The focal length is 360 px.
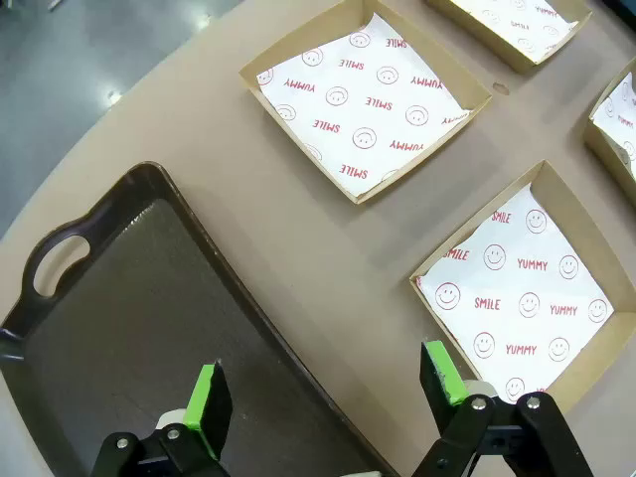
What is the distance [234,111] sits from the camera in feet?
0.913

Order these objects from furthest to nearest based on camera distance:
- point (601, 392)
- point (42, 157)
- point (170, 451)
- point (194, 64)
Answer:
point (42, 157), point (194, 64), point (601, 392), point (170, 451)

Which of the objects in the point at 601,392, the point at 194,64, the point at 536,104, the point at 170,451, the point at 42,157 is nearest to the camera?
the point at 170,451

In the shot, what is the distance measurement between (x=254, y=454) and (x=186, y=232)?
0.175 m

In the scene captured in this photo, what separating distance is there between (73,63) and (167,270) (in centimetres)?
108.8

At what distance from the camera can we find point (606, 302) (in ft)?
0.703

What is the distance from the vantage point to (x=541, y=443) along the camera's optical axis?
0.069 meters

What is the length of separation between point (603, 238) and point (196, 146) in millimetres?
323

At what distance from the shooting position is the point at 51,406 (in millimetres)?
258

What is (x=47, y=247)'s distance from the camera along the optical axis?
25.8 cm

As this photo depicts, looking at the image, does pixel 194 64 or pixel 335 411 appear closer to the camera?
pixel 335 411

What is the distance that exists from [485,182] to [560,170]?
0.071m

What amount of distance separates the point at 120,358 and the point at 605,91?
19.20 inches

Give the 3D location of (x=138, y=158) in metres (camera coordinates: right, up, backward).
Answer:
(-0.157, 0.075, -0.285)

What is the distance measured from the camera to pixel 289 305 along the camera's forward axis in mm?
247

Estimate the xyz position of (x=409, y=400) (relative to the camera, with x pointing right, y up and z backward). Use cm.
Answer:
(6.4, -10.8, -22.6)

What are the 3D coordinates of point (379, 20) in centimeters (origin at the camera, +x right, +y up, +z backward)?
(5.4, 19.4, -26.9)

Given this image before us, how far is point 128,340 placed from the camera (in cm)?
25.5

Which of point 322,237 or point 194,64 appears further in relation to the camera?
point 194,64

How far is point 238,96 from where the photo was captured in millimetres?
280

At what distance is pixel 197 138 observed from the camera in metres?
0.279

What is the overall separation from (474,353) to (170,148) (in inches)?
11.28
